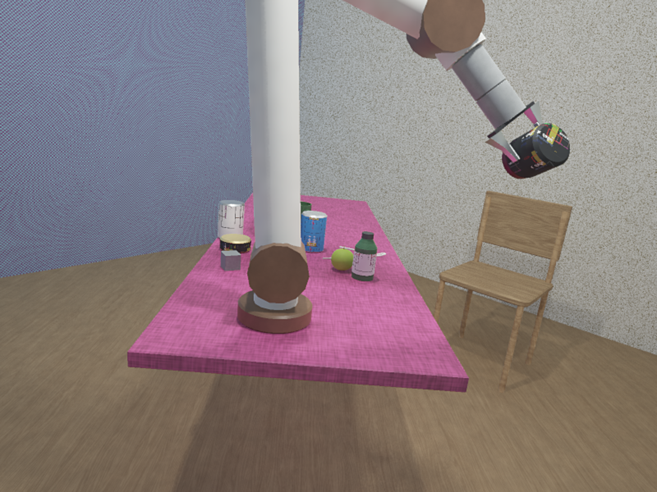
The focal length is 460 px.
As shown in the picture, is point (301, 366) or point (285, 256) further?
point (285, 256)

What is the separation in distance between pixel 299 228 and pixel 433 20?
1.378 ft

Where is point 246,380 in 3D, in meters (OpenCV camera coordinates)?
(-0.357, 0.586, 2.017)

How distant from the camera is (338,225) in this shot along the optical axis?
67.19 inches

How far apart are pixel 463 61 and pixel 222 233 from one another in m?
0.82

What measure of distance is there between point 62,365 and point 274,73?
1.81m

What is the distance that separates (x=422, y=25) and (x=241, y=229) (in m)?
0.79

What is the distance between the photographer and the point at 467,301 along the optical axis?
258.6cm

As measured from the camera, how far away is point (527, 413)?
1992mm

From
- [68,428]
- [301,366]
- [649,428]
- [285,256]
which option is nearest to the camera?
[301,366]

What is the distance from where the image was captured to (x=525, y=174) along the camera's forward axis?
0.85 metres

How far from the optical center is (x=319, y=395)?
1961 mm

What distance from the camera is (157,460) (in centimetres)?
151.8

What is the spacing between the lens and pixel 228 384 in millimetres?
1967

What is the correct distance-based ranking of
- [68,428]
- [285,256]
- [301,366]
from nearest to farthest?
[301,366] → [285,256] → [68,428]

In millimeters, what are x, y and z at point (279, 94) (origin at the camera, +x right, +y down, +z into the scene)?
(-78, -242, 738)

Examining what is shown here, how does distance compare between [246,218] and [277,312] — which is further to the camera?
[246,218]

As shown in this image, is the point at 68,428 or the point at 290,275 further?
the point at 68,428

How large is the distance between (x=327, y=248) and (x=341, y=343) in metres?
0.59

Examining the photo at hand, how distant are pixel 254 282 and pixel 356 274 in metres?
0.39

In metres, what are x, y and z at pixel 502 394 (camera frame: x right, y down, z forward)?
(0.798, 0.681, 2.122)

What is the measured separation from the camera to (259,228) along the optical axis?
811 mm

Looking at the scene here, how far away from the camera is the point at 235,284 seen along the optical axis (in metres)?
1.03
